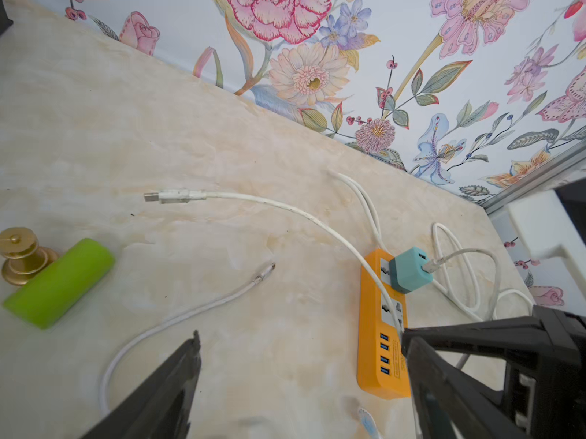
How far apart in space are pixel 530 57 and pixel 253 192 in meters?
0.54

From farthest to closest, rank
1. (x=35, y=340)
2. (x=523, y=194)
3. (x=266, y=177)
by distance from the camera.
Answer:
(x=523, y=194) → (x=266, y=177) → (x=35, y=340)

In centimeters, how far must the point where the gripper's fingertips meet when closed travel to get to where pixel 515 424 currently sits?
11.5

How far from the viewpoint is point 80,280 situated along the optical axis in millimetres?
190

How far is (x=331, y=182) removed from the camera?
421 millimetres

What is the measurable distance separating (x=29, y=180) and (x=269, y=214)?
0.23 m

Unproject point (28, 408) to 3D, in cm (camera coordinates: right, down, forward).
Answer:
(-16.5, 11.1, 16.5)

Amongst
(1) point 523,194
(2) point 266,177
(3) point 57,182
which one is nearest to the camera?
(3) point 57,182

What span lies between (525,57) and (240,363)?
0.63 metres

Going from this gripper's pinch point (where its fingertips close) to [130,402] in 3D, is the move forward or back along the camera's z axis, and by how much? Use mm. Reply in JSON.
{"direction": "back", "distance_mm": 27}

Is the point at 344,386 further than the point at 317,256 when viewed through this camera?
No

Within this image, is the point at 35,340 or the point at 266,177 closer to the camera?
the point at 35,340

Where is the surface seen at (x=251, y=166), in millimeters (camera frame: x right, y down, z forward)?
(-59, -72, 357)

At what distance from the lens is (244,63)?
0.42m

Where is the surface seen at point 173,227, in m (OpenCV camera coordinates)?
(-0.123, 0.008, 0.263)

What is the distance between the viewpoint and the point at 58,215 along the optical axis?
0.736 feet

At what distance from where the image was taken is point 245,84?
0.45 meters

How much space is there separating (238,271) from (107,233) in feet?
0.41

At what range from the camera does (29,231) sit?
6.81 inches

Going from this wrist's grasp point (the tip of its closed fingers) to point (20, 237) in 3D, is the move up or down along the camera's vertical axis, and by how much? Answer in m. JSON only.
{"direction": "up", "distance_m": 0.037}

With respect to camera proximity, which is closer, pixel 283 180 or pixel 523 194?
pixel 283 180

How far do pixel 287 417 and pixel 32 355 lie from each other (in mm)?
193

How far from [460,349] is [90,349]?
0.25 m

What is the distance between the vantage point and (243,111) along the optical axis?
0.41m

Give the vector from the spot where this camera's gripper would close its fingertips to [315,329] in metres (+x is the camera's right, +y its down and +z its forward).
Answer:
(0.020, 0.065, 0.178)

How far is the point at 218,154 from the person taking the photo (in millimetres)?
342

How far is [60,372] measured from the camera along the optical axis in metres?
0.18
